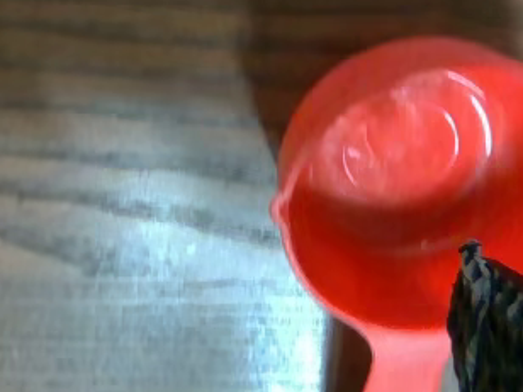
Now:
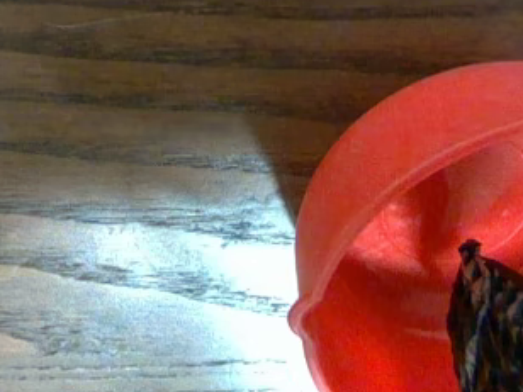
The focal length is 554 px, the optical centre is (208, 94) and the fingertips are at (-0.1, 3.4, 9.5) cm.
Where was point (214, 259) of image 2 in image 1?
[219, 198]
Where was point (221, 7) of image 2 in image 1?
[223, 6]
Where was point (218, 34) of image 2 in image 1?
[221, 25]
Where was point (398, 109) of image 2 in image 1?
[349, 76]
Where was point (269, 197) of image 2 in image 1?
[260, 149]
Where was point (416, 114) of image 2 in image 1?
[360, 77]
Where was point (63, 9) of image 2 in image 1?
[111, 7]
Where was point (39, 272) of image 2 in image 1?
[86, 207]
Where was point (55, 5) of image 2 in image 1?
[105, 4]
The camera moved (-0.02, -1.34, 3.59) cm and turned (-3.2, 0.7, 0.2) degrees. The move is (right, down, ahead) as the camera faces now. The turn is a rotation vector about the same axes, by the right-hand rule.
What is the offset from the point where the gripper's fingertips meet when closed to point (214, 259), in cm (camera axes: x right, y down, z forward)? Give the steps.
Same point in image 1: (219, 198)
Lens distortion: small
Corrected for the turn = (219, 198) rotated by (3.2, -0.7, -0.2) degrees = (212, 166)
Parallax in y = 166 − 259 = -93 px
Pixels from centre = 166 − 94 = 72 px
Depth = (focal length × move down − pixels from centre × move ahead) / parallax = (554 × (-1.34) − 72 × 3.59) / (-93) = (-742.36 − 258.48) / (-93) = -1000.84 / (-93) = 10.8 cm
Right of the camera = (x − centre x) × depth / focal length = (214 − 208) × 10.8 / 554 = 0.1 cm
Down from the camera = (y − centre y) × depth / focal length = (259 − 94) × 10.8 / 554 = 3.2 cm
Offset = (right, down, depth) − fingertips = (0.1, 3.2, 10.8) − (-0.1, 3.4, 9.5) = (0.2, -0.2, 1.3) cm
Between the fingers? maybe
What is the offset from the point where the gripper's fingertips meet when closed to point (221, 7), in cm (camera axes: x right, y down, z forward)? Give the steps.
Same point in image 1: (223, 6)
Lens distortion: small
Corrected for the turn = (223, 6) rotated by (3.2, -0.7, -0.2) degrees = (216, -26)
Parallax in y = -26 − 7 = -33 px
Pixels from centre = -26 − 94 = -120 px
Depth = (focal length × move down − pixels from centre × move ahead) / parallax = (554 × (-1.34) − (-120) × 3.59) / (-33) = (-742.36 − (-430.8)) / (-33) = -311.56 / (-33) = 9.4 cm
Right of the camera = (x − centre x) × depth / focal length = (221 − 208) × 9.4 / 554 = 0.2 cm
Down from the camera = (y − centre y) × depth / focal length = (7 − 94) × 9.4 / 554 = -1.5 cm
Offset = (right, down, depth) − fingertips = (0.2, -1.5, 9.4) − (-0.1, 3.4, 9.5) = (0.3, -4.9, -0.1) cm
Between the fingers? no
